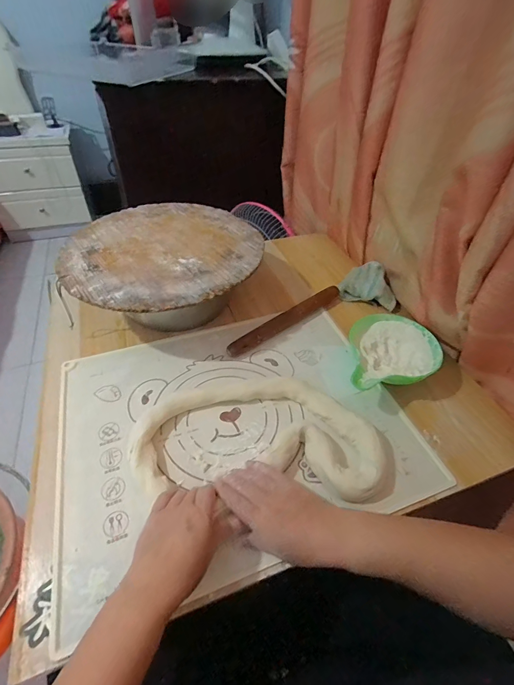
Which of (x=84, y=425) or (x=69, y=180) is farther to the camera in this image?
(x=69, y=180)

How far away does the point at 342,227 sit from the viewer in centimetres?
84.2

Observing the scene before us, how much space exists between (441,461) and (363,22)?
2.448 feet

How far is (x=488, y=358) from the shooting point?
0.53 m

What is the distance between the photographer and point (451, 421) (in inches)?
20.59

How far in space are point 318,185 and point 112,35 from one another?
1.30 metres

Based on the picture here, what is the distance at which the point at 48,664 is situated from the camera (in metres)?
0.32

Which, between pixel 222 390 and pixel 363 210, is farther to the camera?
pixel 363 210

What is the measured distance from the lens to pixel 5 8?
4.868 ft

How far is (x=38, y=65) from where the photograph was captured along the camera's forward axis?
1639 millimetres

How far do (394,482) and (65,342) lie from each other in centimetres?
59.5

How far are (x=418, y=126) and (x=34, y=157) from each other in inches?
69.24

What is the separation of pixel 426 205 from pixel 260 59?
0.79 meters

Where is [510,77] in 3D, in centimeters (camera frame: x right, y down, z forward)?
(29.3, -30.6, 38.6)

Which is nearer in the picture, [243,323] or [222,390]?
[222,390]

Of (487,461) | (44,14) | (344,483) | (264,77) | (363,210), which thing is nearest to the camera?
(344,483)

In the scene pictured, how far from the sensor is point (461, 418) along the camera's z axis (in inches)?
20.72

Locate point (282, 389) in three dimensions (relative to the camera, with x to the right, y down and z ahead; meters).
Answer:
(0.040, 0.074, 0.531)

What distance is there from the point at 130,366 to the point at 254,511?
1.083ft

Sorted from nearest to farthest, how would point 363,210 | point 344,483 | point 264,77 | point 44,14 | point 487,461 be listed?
point 344,483 → point 487,461 → point 363,210 → point 264,77 → point 44,14

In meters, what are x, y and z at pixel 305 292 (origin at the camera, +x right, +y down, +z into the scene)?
(0.107, -0.110, 0.740)

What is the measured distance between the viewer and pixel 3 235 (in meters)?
1.75

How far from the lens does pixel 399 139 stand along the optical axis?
1.937ft
